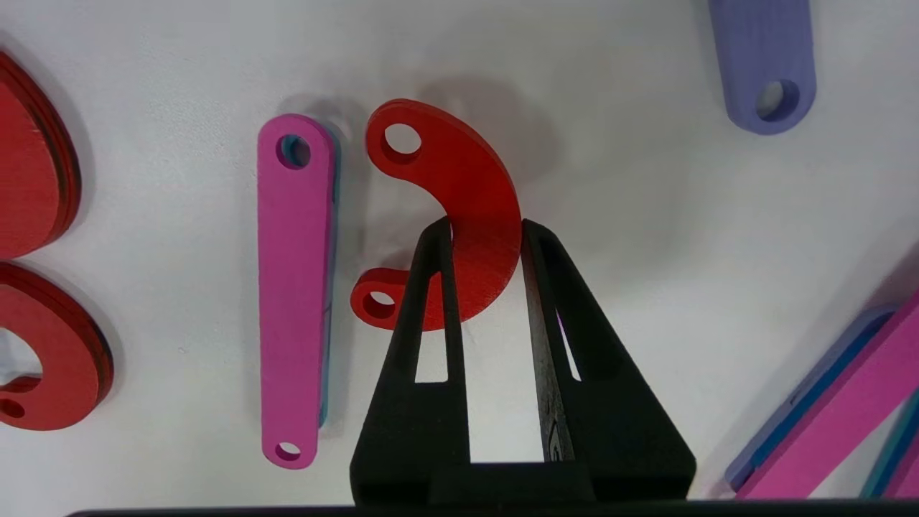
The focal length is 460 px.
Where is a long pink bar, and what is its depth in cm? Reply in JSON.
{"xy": [295, 189], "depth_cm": 12.7}
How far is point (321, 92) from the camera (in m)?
0.13
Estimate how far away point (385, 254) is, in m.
0.15
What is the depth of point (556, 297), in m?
0.11
